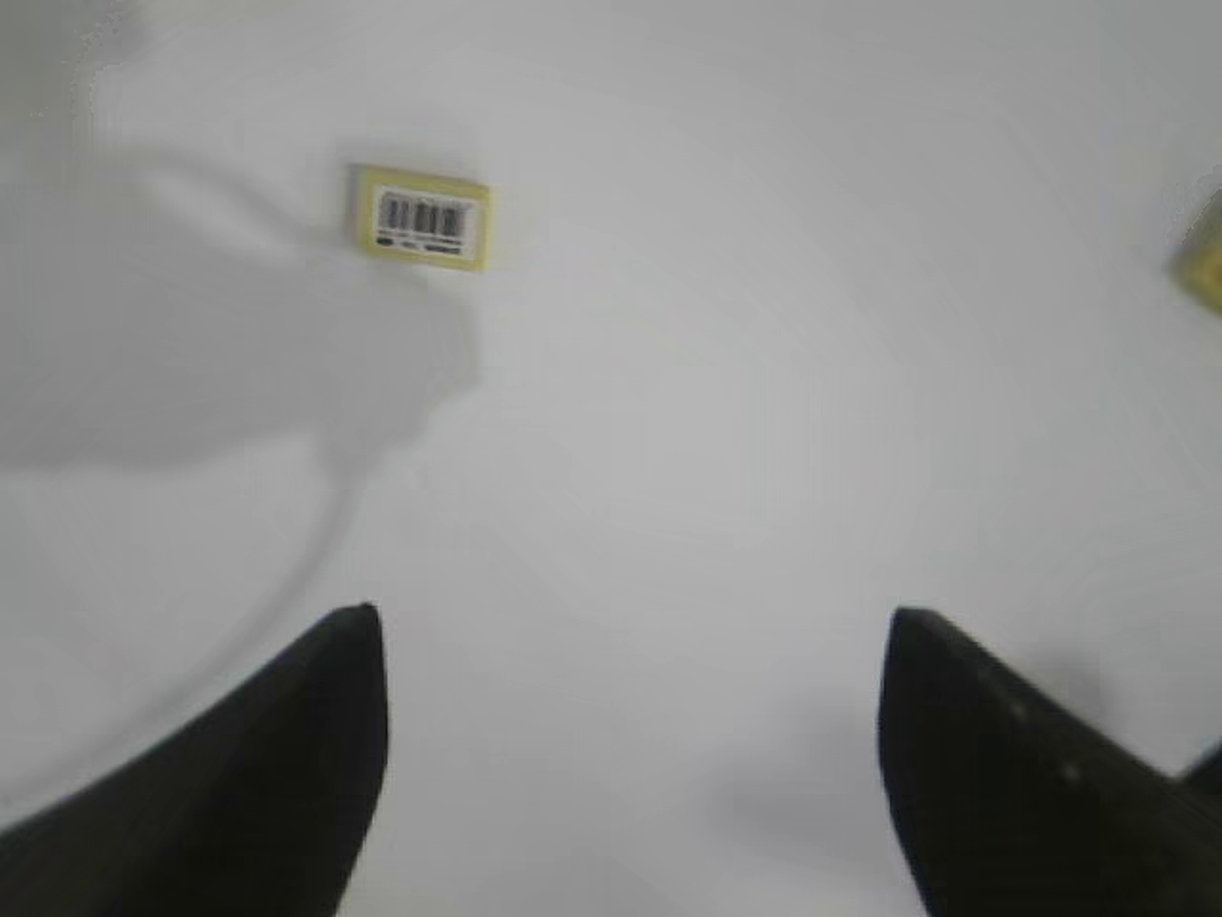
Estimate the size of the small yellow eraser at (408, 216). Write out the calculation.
Real span ≈ 3.3 cm
Endpoints: (355, 209), (487, 228)
Span in the image = √((487 − 355)² + (228 − 209)²) = 133 px
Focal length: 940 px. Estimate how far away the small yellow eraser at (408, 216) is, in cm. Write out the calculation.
Depth = focal length × real span / span in the image = 940 × 3.3 / 133 = 23.3 cm
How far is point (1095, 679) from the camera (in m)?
0.29
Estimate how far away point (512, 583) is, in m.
0.26
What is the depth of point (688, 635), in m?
0.27
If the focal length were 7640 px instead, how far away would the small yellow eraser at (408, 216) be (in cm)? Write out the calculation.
Depth = focal length × real span / span in the image = 7640 × 3.3 / 133 = 189.6 cm
